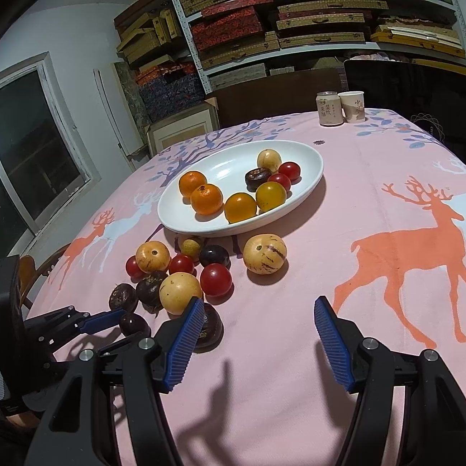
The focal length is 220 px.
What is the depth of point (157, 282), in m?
0.214
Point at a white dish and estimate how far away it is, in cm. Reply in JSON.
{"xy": [225, 169], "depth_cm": 40.0}
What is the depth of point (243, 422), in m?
0.117
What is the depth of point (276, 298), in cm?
19.1
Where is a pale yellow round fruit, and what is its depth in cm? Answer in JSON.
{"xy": [179, 287], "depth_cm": 18.8}
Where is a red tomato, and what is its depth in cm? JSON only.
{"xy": [215, 275], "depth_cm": 19.6}
